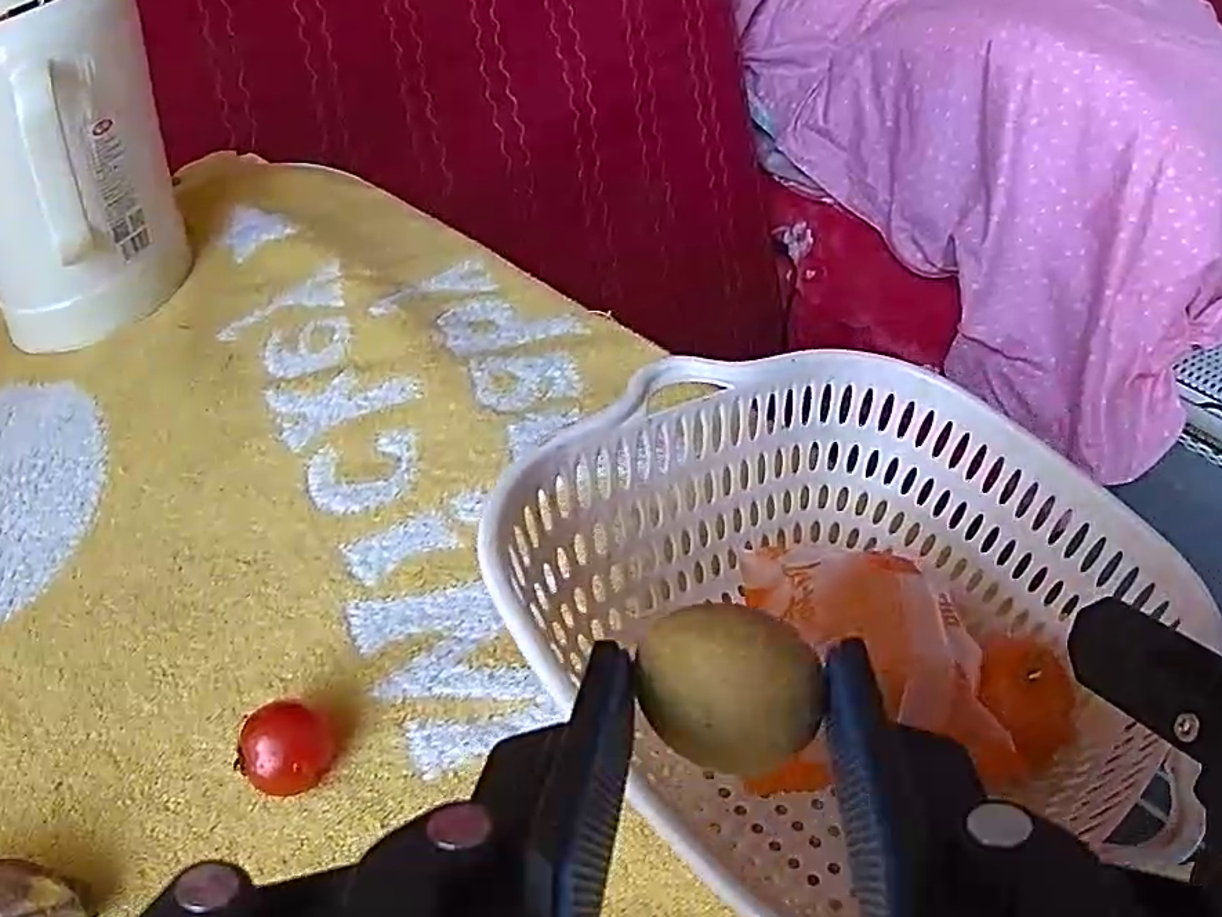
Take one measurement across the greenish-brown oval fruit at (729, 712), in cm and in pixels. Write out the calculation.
Physical span: about 2.5 cm
Endpoints: (729, 602), (729, 775)
Span in pixels = 775 - 602 = 173 px
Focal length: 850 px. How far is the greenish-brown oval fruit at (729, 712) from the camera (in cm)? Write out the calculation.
Distance from the camera = focal length * physical span / span in pixels = 850 * 2.5 / 173 = 12.3 cm
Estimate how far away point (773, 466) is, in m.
0.272
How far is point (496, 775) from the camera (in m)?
0.091
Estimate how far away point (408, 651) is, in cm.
24.7
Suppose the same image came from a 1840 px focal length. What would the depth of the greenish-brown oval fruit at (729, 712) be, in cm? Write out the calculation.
Distance from the camera = focal length * physical span / span in pixels = 1840 * 2.5 / 173 = 26.6 cm
